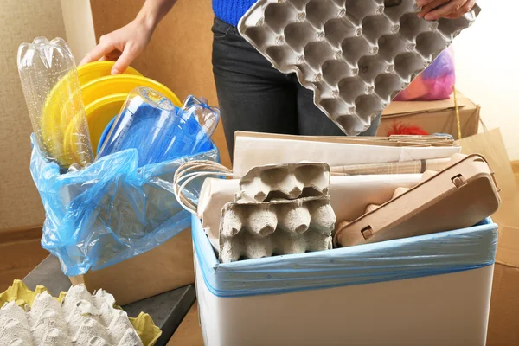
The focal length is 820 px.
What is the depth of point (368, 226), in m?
1.18
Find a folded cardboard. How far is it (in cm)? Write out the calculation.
Location: (328, 150)
Edge pixels: (234, 150), (459, 150)
Apparent span = 459 − 234 = 225 px
True span ≈ 35.0 cm
Depth = focal length × true span / apparent span = 820 × 35.0 / 225 = 127.6 cm
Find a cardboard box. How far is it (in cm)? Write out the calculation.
Location: (145, 272)
Edge pixels: (73, 284), (192, 257)
Apparent span = √((192 − 73)² + (284 − 257)²) = 122 px
True span ≈ 21.9 cm
Depth = focal length × true span / apparent span = 820 × 21.9 / 122 = 147.2 cm
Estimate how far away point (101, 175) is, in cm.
134.9
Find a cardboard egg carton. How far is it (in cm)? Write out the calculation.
Location: (429, 204)
Edge pixels: (334, 240), (493, 180)
Apparent span = √((493 − 334)² + (240 − 180)²) = 170 px
True span ≈ 24.2 cm
Depth = focal length × true span / apparent span = 820 × 24.2 / 170 = 116.7 cm
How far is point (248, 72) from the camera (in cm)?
155.5
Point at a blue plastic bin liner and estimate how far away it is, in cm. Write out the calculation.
Location: (347, 262)
Edge pixels: (204, 275), (495, 249)
Apparent span = √((495 − 204)² + (275 − 249)²) = 292 px
True span ≈ 40.6 cm
Depth = focal length × true span / apparent span = 820 × 40.6 / 292 = 114.0 cm
